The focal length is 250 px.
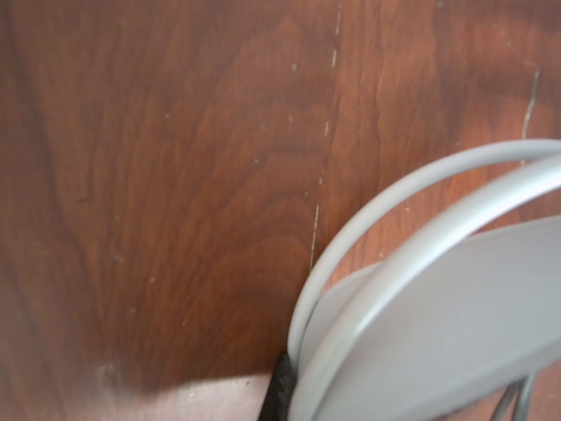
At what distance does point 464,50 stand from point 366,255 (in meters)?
0.079

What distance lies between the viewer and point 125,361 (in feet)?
0.260

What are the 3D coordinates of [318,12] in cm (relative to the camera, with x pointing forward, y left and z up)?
(7.3, -1.1, 5.3)

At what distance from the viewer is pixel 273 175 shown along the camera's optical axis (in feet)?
0.260

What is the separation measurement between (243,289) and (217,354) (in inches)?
0.94

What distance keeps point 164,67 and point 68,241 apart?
4.9cm

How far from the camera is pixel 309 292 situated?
0.289 feet

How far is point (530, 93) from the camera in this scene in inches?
3.97

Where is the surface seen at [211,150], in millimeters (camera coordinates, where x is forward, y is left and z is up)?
(73, 19, 16)

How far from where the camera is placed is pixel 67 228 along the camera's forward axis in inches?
2.69

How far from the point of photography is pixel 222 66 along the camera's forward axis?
69mm

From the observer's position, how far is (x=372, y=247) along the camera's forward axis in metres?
0.095

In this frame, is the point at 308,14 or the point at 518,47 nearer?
the point at 308,14

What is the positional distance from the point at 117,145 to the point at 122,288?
1.47 inches

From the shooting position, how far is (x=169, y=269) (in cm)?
7.7

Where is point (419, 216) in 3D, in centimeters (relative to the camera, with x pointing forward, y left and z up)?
(9.8, -5.7, -0.2)

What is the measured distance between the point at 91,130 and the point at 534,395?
0.288 metres

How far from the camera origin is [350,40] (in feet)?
0.252

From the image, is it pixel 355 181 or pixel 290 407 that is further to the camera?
pixel 355 181

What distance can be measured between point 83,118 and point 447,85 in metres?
0.114
